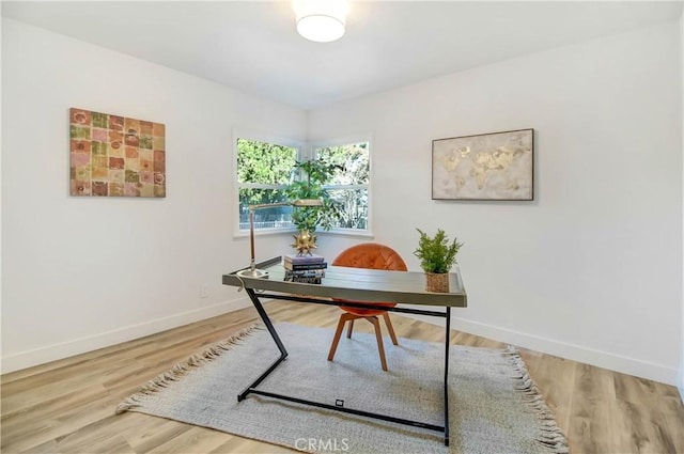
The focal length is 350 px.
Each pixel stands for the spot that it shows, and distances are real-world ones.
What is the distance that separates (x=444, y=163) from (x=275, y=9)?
6.36 ft

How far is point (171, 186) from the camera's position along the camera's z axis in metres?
3.22

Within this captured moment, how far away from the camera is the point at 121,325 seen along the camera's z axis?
2.90 meters

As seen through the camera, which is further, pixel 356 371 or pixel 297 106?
pixel 297 106

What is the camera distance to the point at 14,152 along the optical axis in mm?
2346

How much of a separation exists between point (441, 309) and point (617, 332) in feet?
4.49

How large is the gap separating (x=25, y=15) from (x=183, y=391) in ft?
8.73

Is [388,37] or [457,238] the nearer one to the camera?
[388,37]

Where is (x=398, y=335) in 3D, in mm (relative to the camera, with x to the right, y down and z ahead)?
(506, 982, 3113)

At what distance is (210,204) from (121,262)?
97 centimetres

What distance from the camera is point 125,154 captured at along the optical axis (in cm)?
288

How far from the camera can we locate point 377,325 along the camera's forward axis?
8.05 ft

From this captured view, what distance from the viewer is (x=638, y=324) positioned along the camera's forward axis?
7.90ft

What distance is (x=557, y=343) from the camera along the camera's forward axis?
2.73m

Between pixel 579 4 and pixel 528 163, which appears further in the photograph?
pixel 528 163

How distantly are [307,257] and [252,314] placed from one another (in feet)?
5.87

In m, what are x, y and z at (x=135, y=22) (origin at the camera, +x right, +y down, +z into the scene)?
(-1.42, -1.40, 2.37)

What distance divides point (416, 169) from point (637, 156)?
1.73 m

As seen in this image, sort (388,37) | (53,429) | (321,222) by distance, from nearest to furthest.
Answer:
(53,429) → (388,37) → (321,222)

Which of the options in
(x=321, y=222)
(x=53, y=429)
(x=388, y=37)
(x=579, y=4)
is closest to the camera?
(x=53, y=429)

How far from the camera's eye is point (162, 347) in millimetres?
2789

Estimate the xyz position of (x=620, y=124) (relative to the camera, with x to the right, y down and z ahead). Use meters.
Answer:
(1.96, -0.72, 2.44)

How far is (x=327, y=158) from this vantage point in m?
4.43
